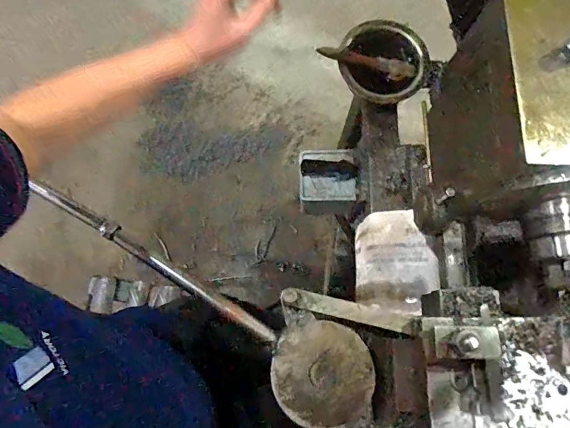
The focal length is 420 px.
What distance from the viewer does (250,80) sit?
57.57 inches

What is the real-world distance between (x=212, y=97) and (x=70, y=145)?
0.489 meters

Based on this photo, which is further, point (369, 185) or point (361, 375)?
point (369, 185)

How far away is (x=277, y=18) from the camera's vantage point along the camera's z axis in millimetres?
1363

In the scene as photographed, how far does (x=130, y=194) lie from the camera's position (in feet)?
4.579

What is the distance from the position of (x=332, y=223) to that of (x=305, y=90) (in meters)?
0.496

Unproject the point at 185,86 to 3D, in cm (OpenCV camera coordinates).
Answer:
(-32.6, -41.4, 136.7)

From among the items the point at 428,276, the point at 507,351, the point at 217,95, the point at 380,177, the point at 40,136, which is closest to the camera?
the point at 507,351

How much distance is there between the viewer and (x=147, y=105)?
1358 mm

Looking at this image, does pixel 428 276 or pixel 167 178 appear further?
pixel 167 178

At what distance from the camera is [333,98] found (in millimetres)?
1479

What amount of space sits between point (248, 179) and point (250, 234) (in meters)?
0.200

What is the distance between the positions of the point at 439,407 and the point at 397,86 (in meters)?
0.441

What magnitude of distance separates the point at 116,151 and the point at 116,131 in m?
0.066

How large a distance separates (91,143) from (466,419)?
132.1 centimetres

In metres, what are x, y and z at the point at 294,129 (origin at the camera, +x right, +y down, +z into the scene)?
(0.034, -0.296, 1.475)

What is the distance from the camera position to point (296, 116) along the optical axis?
1473 mm

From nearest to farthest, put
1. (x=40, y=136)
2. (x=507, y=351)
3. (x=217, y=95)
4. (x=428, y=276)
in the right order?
(x=507, y=351), (x=428, y=276), (x=40, y=136), (x=217, y=95)

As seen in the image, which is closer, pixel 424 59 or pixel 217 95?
pixel 424 59

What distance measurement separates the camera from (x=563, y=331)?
0.383 meters

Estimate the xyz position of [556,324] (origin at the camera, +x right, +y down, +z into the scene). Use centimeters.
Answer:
(25.0, 10.2, 38.6)

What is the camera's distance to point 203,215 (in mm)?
1428

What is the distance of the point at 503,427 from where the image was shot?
37.1 cm
